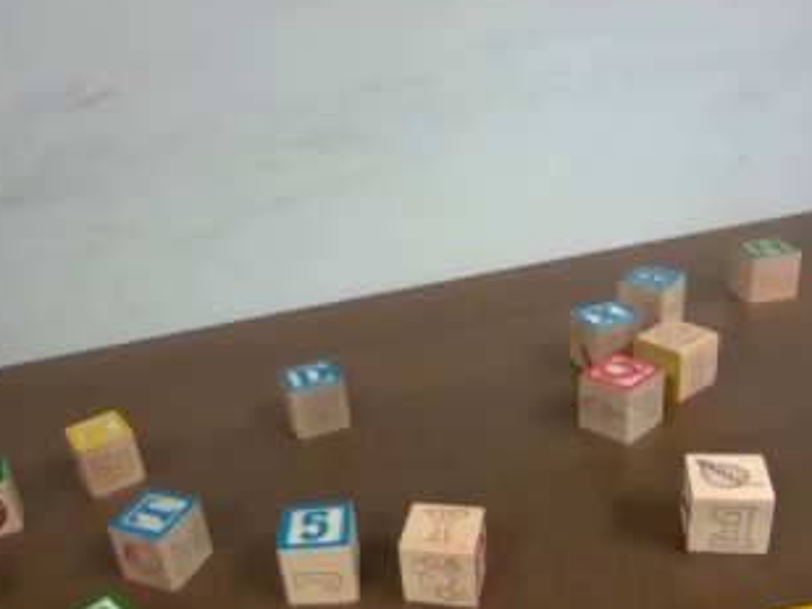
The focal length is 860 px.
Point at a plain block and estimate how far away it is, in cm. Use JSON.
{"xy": [723, 494], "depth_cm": 33.2}
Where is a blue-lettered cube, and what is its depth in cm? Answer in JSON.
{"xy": [314, 534], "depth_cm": 35.0}
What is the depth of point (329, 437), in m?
0.470
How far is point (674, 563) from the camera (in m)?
0.347
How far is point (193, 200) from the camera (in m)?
0.577
